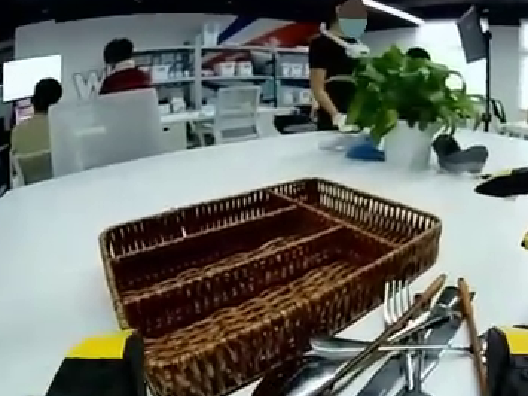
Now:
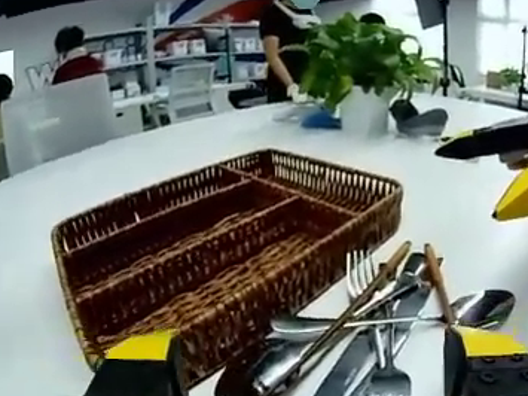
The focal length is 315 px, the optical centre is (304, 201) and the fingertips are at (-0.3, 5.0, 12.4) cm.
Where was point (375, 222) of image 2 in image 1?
[414, 254]
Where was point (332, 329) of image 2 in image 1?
[366, 351]
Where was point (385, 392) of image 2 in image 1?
out of view
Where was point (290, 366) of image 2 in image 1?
[324, 383]
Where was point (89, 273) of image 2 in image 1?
[134, 279]
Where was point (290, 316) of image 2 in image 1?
[328, 336]
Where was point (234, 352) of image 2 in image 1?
[272, 364]
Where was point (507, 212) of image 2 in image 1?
out of view
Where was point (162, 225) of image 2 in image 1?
[209, 242]
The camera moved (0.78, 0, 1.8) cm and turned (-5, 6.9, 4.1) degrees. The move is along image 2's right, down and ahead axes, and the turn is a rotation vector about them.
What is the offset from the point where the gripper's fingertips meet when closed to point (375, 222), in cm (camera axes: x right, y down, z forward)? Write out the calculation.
Match in image 1: (414, 254)
Lens distortion: small
Without the rotation = (414, 254) rotated by (5, -6.9, -4.1) degrees = (374, 218)
Shift in y = 218 - 222 = -4 px, too small to triangulate
Depth by eye ~ 31.1 cm
Right of the camera = (x - centre x) * depth / focal length = (375 - 304) * 31.1 / 315 = 7.0 cm
Down from the camera = (y - centre y) * depth / focal length = (222 - 201) * 31.1 / 315 = 2.1 cm
Offset = (right, down, depth) - fingertips = (7.0, 2.1, 31.1) - (-0.3, 5.0, 12.4) = (7.3, -2.9, 18.7) cm
Is that point where the fingertips would close? no
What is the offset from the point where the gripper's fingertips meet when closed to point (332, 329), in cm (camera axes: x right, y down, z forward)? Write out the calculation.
Match in image 1: (366, 351)
Lens distortion: too large to triangulate
Depth by eye ~ 21.1 cm
Right of the camera ~ 1.9 cm
Down from the camera ~ 9.1 cm
Offset = (right, down, depth) - fingertips = (1.9, 9.1, 21.1) - (-0.3, 5.0, 12.4) = (2.2, 4.1, 8.7) cm
Is that point where the fingertips would close? no
